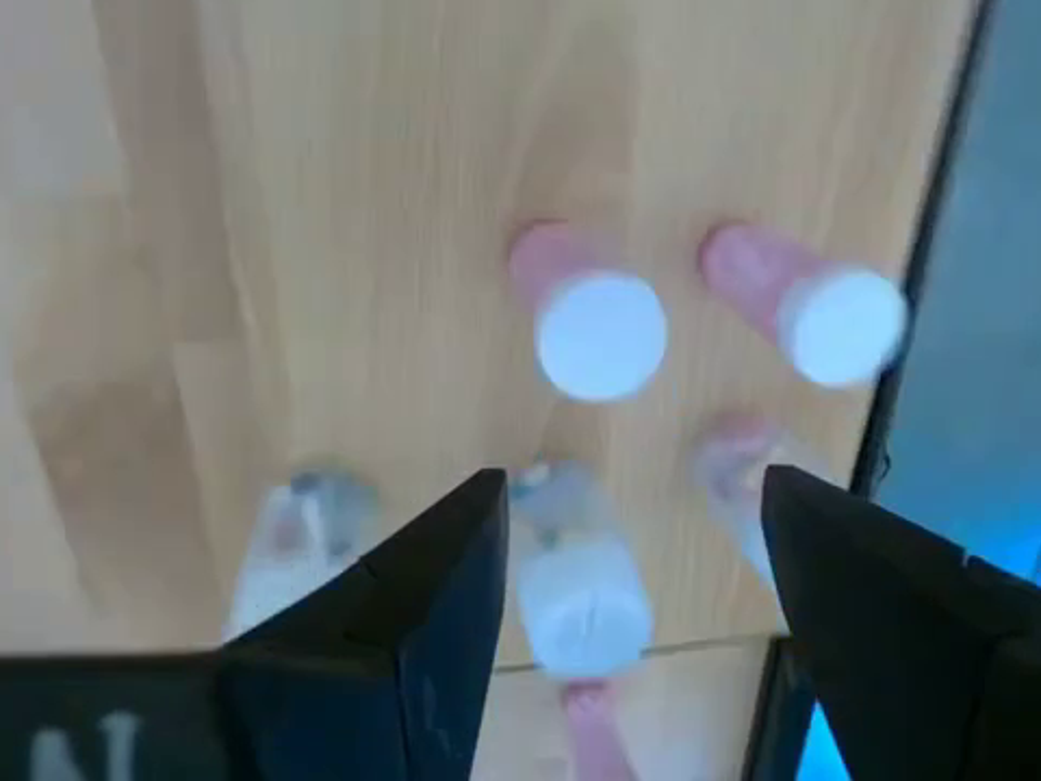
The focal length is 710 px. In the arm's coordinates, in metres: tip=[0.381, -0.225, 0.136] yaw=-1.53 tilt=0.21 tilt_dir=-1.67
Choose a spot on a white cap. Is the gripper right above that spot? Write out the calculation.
White cap: at (599, 324)
Going straight down, the gripper lands at: (583, 412)
Error right in the picture ≈ 0.003 m
Error up in the picture ≈ 0.018 m
Picture right, in the arm's axes = (cos(yaw), sin(yaw)) = (cos(-1.53), sin(-1.53)) = (0.041, -0.999)
Picture up, in the arm's axes = (-sin(yaw), cos(yaw)) = (0.999, 0.041)
Move = error right * picture right + error up * picture up = 0.003 * (0.041, -0.999) + 0.018 * (0.999, 0.041) = (0.018, -0.002) m
Target = tip + move = (0.381, -0.225) + (0.018, -0.002) = (0.399, -0.227) m
Length of the move = sqrt(0.018^2 + (-0.002)^2) = 0.018 m
Lined up (within 0.02 m)? 0.018 < 0.02, so yes
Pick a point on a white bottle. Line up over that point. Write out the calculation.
White bottle: at (580, 589)
Going straight down, the gripper lands at: (583, 412)
Error right in the picture ≈ 0.001 m
Error up in the picture ≈ -0.048 m
Picture right, in the arm's axes = (cos(yaw), sin(yaw)) = (cos(-1.53), sin(-1.53)) = (0.041, -0.999)
Picture up, in the arm's axes = (-sin(yaw), cos(yaw)) = (0.999, 0.041)
Move = error right * picture right + error up * picture up = 0.001 * (0.041, -0.999) + (-0.048) * (0.999, 0.041) = (-0.048, -0.003) m
Target = tip + move = (0.381, -0.225) + (-0.048, -0.003) = (0.333, -0.228) m
Length of the move = sqrt((-0.048)^2 + (-0.003)^2) = 0.048 m
Lined up to begin with (within 0.02 m)? 0.048 >= 0.02, so no
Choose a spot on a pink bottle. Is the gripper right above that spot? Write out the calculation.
Pink bottle: at (820, 304)
Going straight down, the gripper lands at: (583, 412)
Error right in the picture ≈ 0.049 m
Error up in the picture ≈ 0.020 m
Picture right, in the arm's axes = (cos(yaw), sin(yaw)) = (cos(-1.53), sin(-1.53)) = (0.041, -0.999)
Picture up, in the arm's axes = (-sin(yaw), cos(yaw)) = (0.999, 0.041)
Move = error right * picture right + error up * picture up = 0.049 * (0.041, -0.999) + 0.020 * (0.999, 0.041) = (0.022, -0.048) m
Target = tip + move = (0.381, -0.225) + (0.022, -0.048) = (0.403, -0.273) m
Length of the move = sqrt(0.022^2 + (-0.048)^2) = 0.053 m
Lined up (within 0.02 m)? 0.053 >= 0.02, so no
